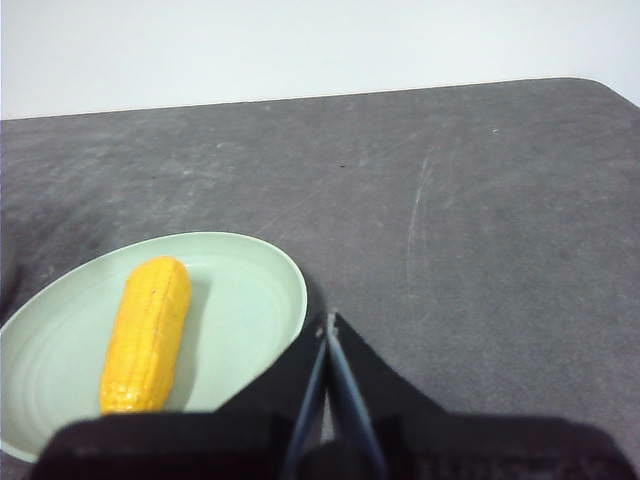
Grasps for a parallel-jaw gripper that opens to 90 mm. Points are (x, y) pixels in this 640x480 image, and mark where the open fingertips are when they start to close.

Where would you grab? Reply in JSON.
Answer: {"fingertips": [[100, 350], [212, 324]]}

